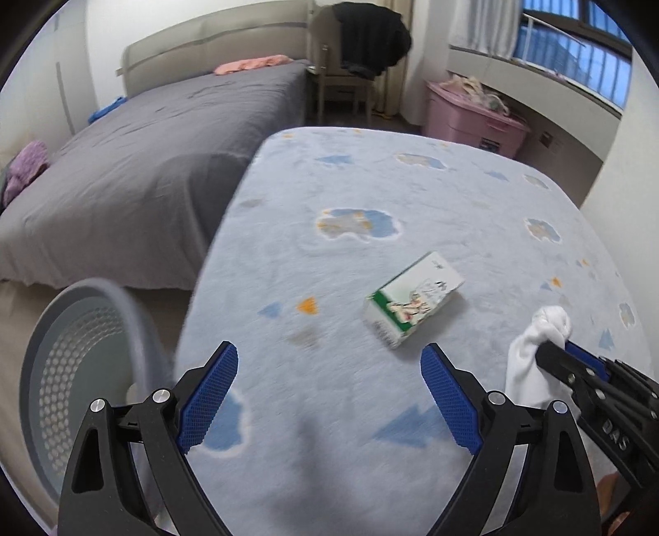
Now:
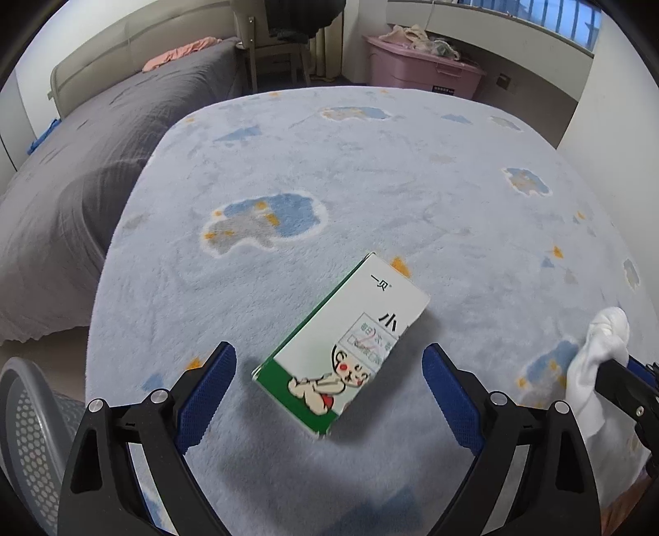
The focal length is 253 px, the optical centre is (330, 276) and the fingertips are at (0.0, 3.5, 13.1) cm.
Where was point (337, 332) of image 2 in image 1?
[413, 285]
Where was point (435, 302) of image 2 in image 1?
[465, 291]
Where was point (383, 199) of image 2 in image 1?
[438, 226]
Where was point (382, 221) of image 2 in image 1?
[436, 239]
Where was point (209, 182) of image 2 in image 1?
[317, 190]
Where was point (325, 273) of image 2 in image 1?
[401, 261]
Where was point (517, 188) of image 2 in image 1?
[532, 233]
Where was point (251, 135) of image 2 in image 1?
[345, 163]
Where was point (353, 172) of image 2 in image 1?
[419, 205]
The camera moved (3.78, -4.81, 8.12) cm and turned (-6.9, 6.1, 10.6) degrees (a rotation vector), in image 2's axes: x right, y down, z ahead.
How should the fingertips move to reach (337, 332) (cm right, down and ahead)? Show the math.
In image 1: (413, 285)
Lens distortion: small
Corrected for the turn = (413, 285) rotated by (6.9, -6.1, -10.6) degrees = (382, 242)
Parallax in y = 242 − 332 = -90 px
Pixels from centre = 242 − 276 = -34 px
Depth = (focal length × move down − pixels from centre × move ahead) ÷ parallax = (253 × (-4.81) − (-34) × 8.12) ÷ (-90) = (-1216.93 − (-276.08)) ÷ (-90) = -940.85 ÷ (-90) = 10.5 cm
Right of the camera = (x − centre x) × depth ÷ focal length = (337 − 330) × 10.5 ÷ 253 = 0.3 cm
Down from the camera = (y − centre y) × depth ÷ focal length = (332 − 276) × 10.5 ÷ 253 = 2.3 cm
From the fingertips = (right, down, depth) − fingertips = (0.3, 2.3, 10.5) − (0.0, 3.5, 13.1) = (0.3, -1.2, -2.6) cm
Is that point where the fingertips would close? maybe
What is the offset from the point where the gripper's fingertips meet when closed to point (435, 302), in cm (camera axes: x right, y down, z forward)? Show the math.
In image 1: (465, 291)
Lens distortion: large, but it has little effect on this depth
Corrected for the turn = (465, 291) rotated by (6.9, -6.1, -10.6) degrees = (431, 239)
Parallax in y = 239 − 302 = -63 px
Pixels from centre = 239 − 276 = -37 px
Depth = (focal length × move down − pixels from centre × move ahead) ÷ parallax = (253 × (-4.81) − (-37) × 8.12) ÷ (-63) = (-1216.93 − (-300.44)) ÷ (-63) = -916.49 ÷ (-63) = 14.5 cm
Right of the camera ≈ 6.5 cm
Down from the camera ≈ 1.6 cm
From the fingertips = (right, down, depth) − fingertips = (6.5, 1.6, 14.5) − (0.0, 3.5, 13.1) = (6.5, -1.9, 1.4) cm
Is that point where the fingertips would close? no
